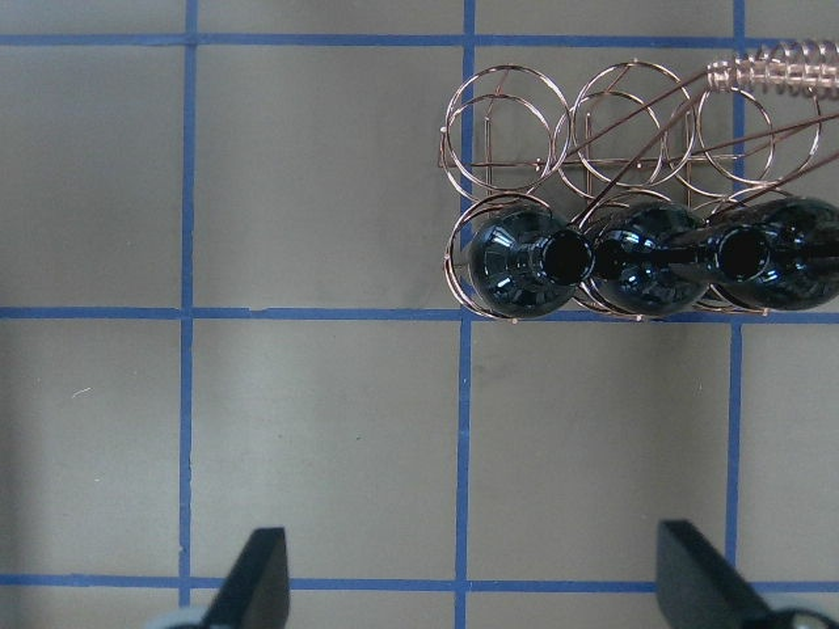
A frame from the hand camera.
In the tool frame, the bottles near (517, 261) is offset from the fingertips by 2 inches to the right, 3 inches up and 8 inches forward.
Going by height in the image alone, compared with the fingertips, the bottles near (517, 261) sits higher.
